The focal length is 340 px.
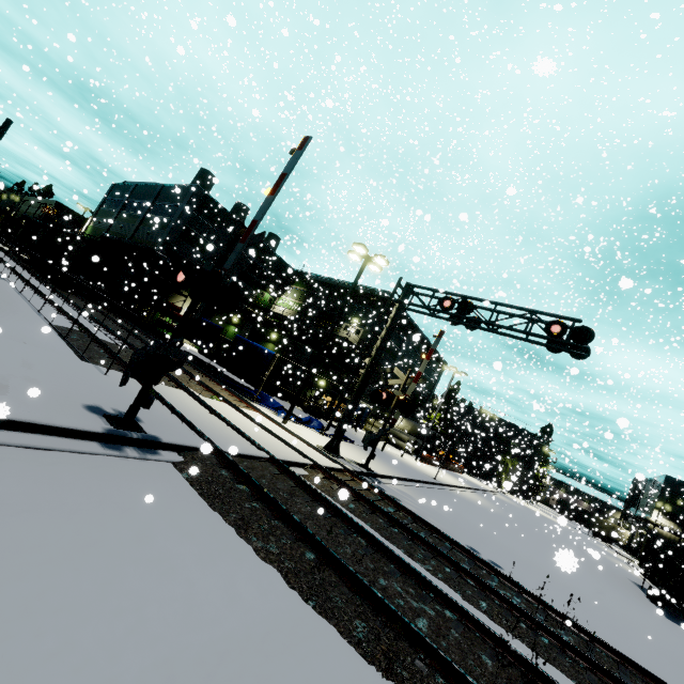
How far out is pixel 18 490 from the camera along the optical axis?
433 centimetres

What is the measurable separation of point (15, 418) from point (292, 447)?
842 cm

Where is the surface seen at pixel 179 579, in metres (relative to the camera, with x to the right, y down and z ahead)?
(-1.98, 2.90, 4.16)

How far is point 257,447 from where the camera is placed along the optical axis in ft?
34.4

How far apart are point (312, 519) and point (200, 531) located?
2.94 meters

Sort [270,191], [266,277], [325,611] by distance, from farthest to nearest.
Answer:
1. [266,277]
2. [270,191]
3. [325,611]

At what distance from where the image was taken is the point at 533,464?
66125mm

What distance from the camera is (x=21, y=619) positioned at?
2.89m

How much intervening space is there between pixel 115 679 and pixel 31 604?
41.1 inches

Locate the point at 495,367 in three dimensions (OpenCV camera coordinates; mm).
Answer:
(2997, 491, 6684)

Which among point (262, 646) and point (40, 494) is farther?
point (40, 494)

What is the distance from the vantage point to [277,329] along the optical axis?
41406 millimetres

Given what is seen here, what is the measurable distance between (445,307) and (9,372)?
45.0 feet

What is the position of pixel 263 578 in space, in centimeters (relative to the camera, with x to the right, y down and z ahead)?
(-114, 344, 498)

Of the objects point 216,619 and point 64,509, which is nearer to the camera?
point 216,619

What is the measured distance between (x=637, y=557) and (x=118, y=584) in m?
81.4

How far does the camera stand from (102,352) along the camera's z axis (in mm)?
13000

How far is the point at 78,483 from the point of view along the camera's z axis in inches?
198

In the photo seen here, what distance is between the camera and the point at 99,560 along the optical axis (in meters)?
3.88

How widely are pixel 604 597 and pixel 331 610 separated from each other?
17495 millimetres

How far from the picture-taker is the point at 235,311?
139 feet

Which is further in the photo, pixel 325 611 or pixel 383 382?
pixel 383 382

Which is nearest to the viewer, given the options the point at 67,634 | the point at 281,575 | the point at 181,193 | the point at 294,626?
the point at 67,634
